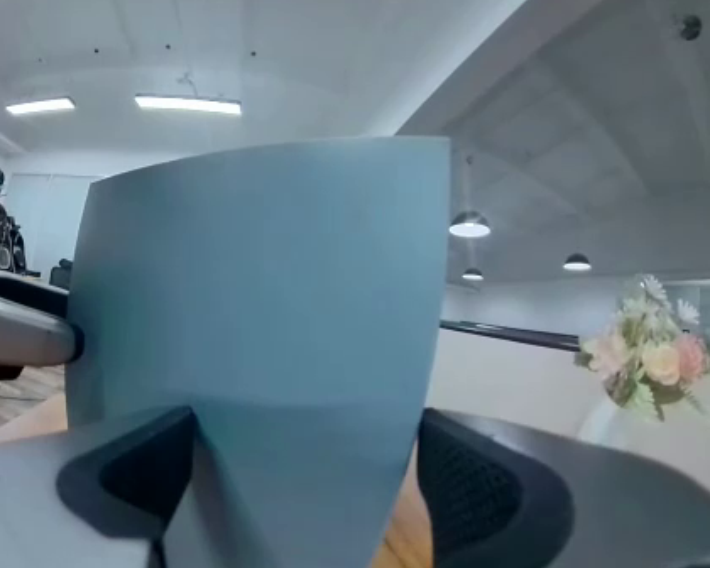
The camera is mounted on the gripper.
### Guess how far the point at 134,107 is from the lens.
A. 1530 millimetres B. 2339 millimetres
B.

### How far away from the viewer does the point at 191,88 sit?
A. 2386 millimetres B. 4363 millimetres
A.

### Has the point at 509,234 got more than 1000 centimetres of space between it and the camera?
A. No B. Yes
A.

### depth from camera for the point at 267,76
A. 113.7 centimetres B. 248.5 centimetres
B.

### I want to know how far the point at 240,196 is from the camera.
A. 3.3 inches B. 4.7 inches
A.

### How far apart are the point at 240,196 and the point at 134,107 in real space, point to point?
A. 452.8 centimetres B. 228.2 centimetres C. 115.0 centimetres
A.

